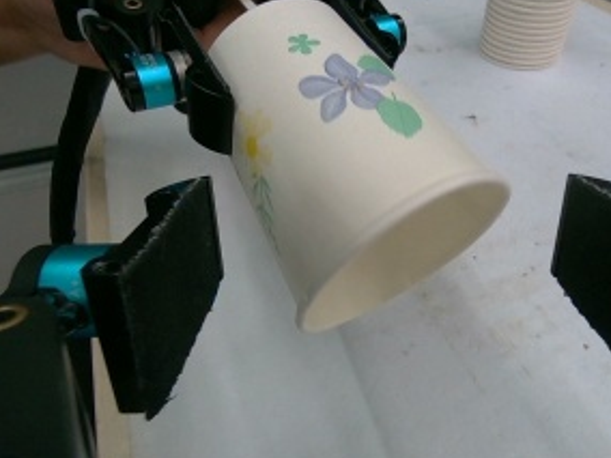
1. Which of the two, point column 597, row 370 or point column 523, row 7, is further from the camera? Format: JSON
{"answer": "point column 523, row 7"}
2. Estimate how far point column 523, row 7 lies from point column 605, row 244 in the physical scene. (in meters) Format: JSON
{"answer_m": 0.341}
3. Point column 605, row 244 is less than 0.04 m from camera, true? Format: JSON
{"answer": false}
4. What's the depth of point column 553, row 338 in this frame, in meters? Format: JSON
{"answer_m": 0.207}
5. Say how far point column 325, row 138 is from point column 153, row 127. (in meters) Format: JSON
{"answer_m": 0.264}
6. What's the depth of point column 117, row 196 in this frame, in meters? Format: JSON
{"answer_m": 0.307}
